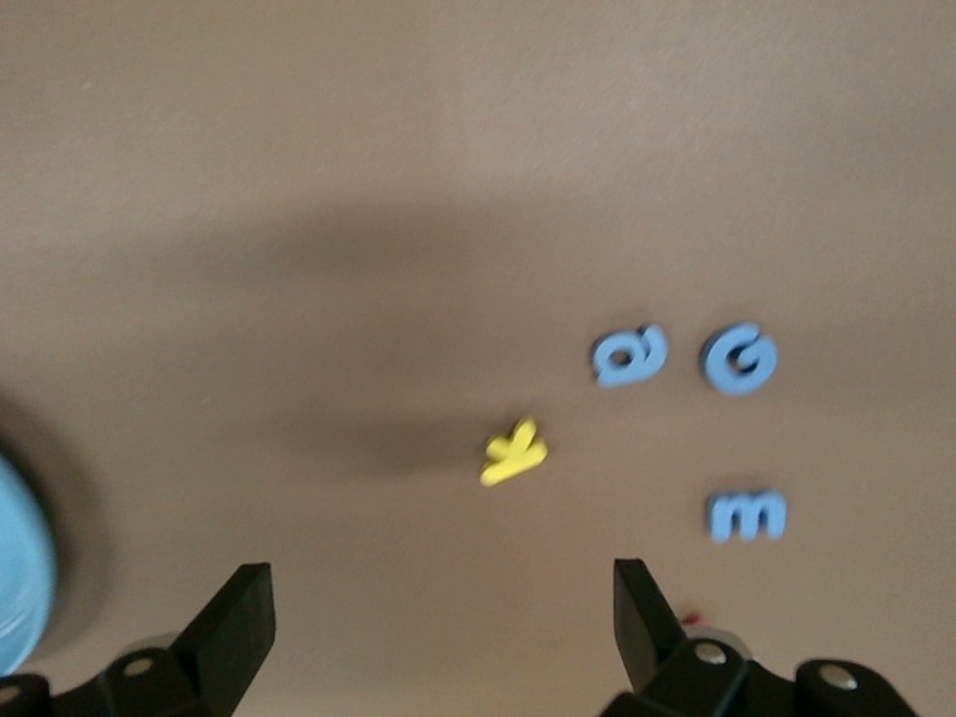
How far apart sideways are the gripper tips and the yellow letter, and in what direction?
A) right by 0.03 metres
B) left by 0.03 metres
A) right by 0.03 metres
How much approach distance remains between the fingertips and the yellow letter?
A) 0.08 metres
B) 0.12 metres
B) 0.12 metres
